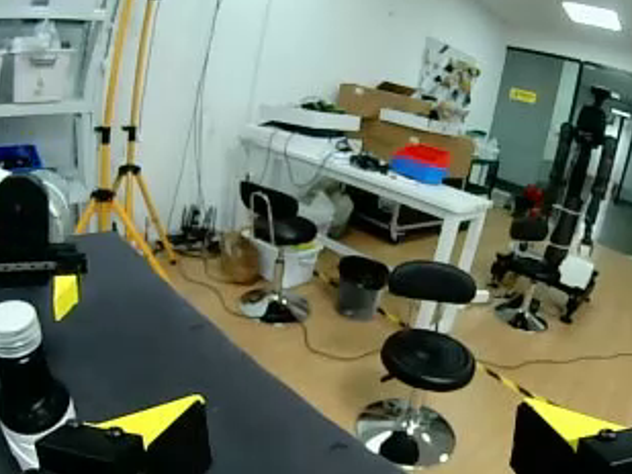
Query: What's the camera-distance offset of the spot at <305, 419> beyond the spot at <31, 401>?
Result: That's about 0.20 m.
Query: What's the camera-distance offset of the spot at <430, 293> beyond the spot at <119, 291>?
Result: That's about 0.71 m.
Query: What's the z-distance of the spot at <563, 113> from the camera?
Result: Around 4.05 m.
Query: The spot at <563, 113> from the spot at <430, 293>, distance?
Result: ~3.88 m
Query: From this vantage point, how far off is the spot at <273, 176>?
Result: Approximately 2.56 m.
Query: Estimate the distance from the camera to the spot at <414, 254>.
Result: Roughly 2.97 m from the viewpoint.
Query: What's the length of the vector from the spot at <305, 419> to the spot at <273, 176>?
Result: They're about 2.20 m apart.
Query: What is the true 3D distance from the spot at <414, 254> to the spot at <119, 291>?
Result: Roughly 2.53 m in a straight line.
